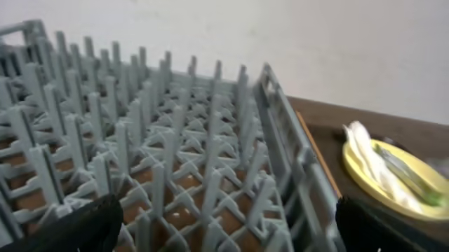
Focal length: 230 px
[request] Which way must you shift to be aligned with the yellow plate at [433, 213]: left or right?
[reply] With the gripper as reference, the yellow plate at [433, 213] sits to the right.
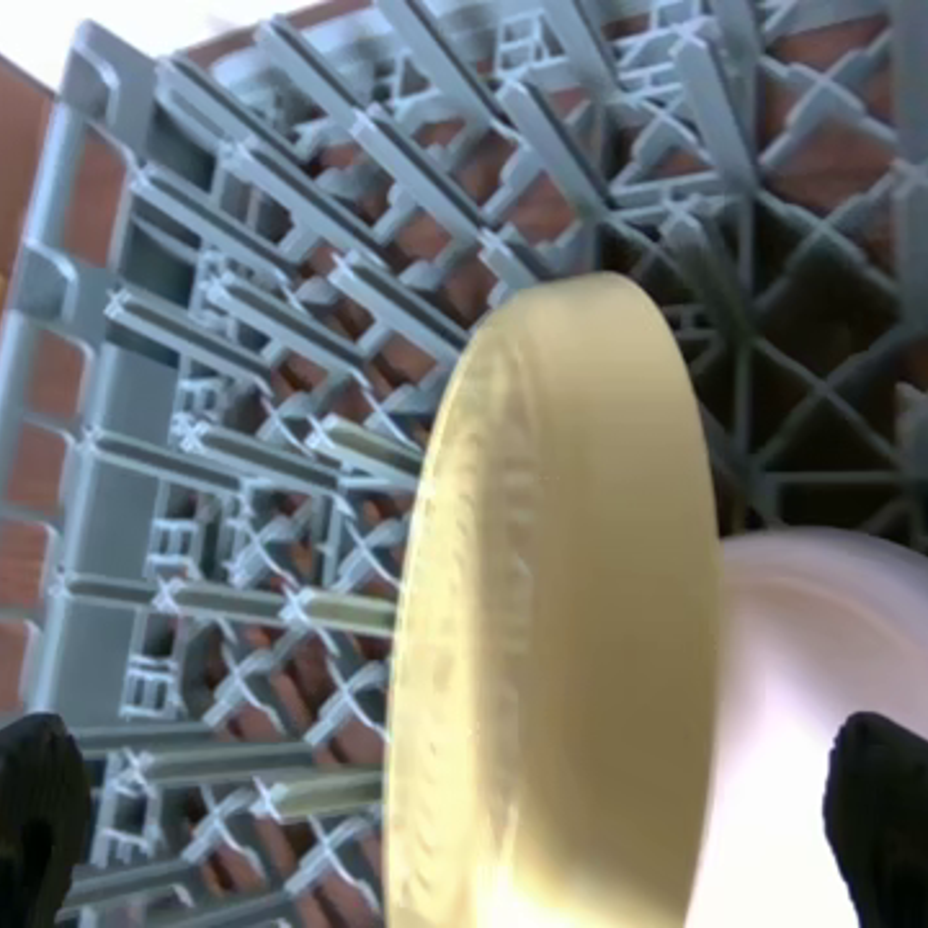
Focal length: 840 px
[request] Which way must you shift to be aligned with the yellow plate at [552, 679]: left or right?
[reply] With the gripper as reference, the yellow plate at [552, 679] sits to the right.
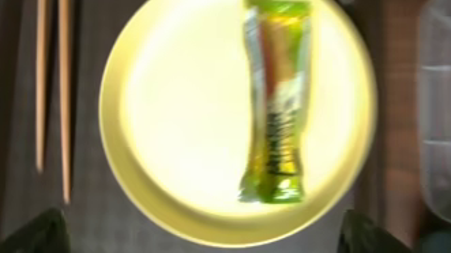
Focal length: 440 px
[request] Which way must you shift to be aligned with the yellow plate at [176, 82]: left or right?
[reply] With the gripper as reference, the yellow plate at [176, 82] sits to the left.
